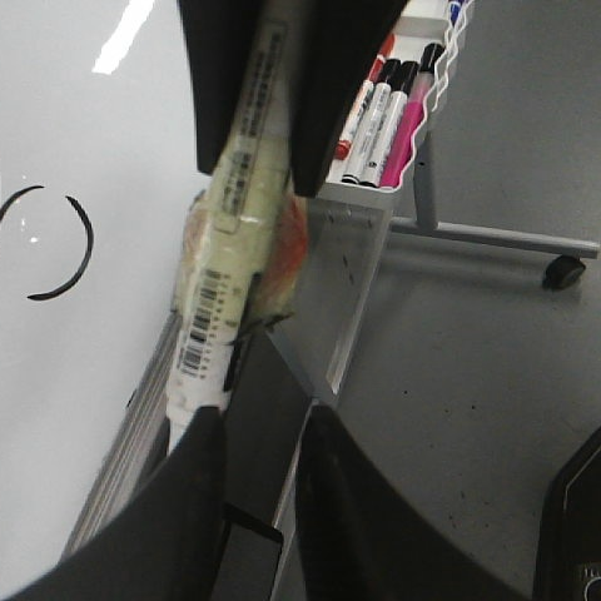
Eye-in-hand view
Need depth of the marker at pixel (413, 112) from the camera. [inches]
=> 20.7 in
The length of the caster is what? [inches]
=> 2.9 in
Tell me the distance from the camera to the caster. [inches]
=> 43.1 in
